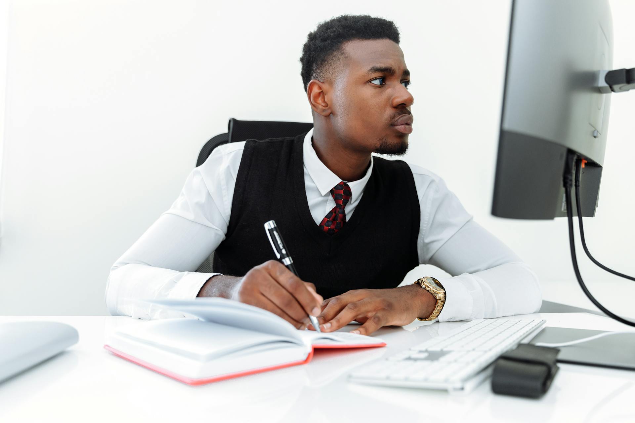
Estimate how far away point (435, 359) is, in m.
0.555
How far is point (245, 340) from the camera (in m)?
0.595
